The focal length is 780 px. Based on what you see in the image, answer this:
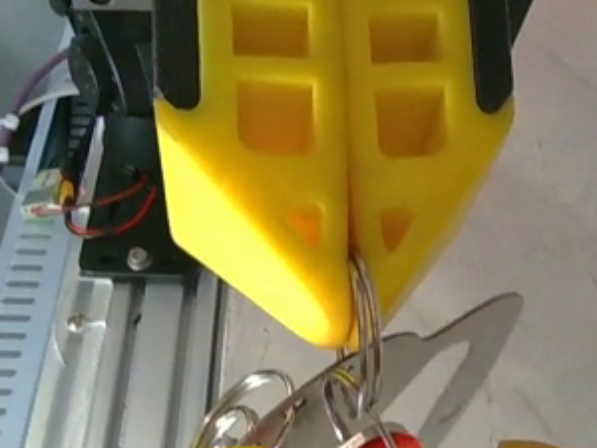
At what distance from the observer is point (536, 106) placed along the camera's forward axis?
22.41 inches

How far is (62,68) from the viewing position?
1.856 ft

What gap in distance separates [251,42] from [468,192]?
0.037m

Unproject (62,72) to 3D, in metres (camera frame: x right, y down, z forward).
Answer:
(-0.165, -0.107, 0.565)

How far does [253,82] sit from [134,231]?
0.388 m

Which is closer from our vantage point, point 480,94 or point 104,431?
point 480,94

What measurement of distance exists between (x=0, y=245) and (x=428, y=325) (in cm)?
25.9

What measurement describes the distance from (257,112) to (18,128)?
0.464 meters

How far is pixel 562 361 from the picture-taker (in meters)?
0.453

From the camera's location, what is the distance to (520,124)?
558mm

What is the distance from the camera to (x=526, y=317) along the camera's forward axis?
468mm

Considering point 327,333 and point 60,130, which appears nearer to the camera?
point 327,333

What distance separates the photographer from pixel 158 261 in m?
0.470

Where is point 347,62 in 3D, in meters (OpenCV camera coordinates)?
(0.007, -0.022, 0.108)

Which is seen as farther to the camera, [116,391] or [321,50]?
[116,391]

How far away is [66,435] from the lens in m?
0.420

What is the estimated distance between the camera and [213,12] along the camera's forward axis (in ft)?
0.345
